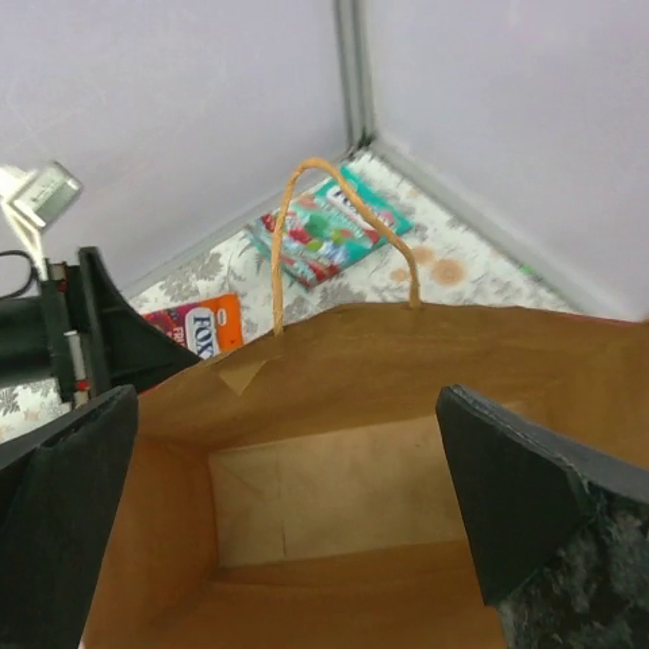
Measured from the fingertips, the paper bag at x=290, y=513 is 388 millimeters away.
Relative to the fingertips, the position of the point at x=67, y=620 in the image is lower.
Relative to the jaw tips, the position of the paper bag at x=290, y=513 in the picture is lower.
